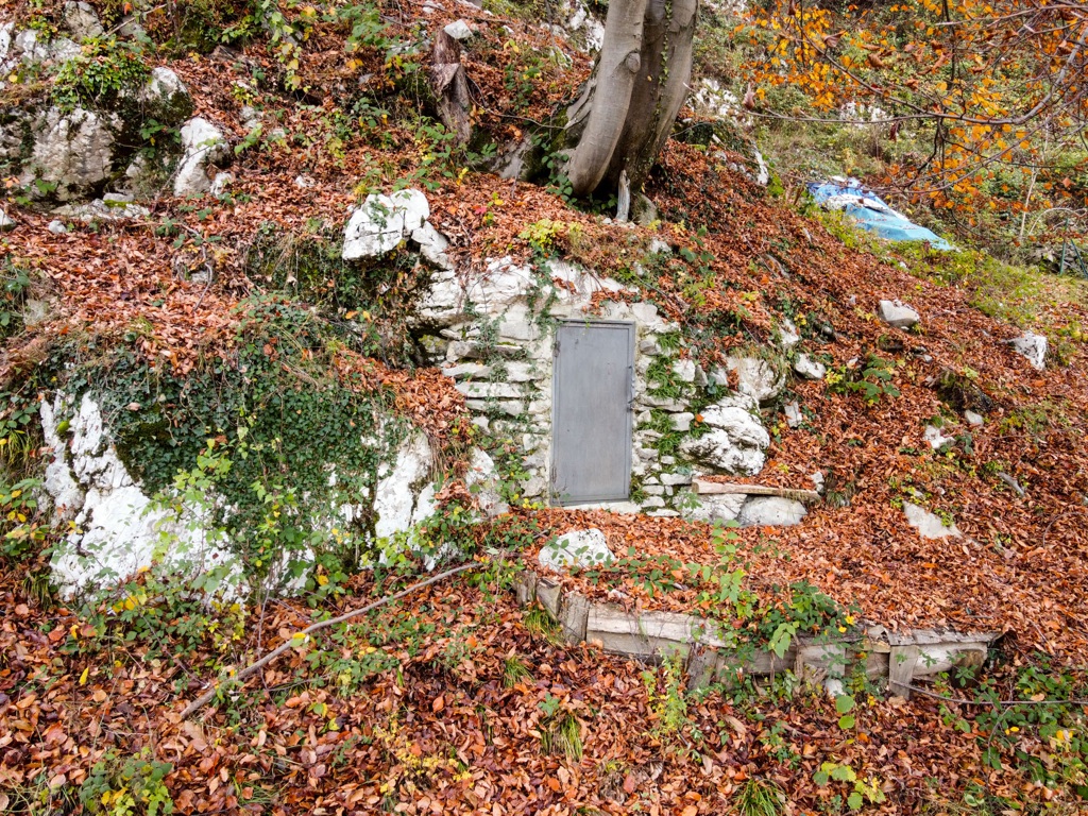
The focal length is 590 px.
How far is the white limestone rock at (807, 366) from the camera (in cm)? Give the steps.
Endpoints: (794, 358), (823, 377)
Physical span ≈ 40.9 cm
Apparent span = √((823 − 794)² + (377 − 358)²) = 35 px
Distance = focal length × physical span / apparent span = 590 × 40.9 / 35 = 689.5 cm
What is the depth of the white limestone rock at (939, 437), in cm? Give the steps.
Endpoints: (923, 438), (954, 438)
Physical span ≈ 34.0 cm
Apparent span = 954 − 923 = 31 px
Distance = focal length × physical span / apparent span = 590 × 34.0 / 31 = 647.1 cm
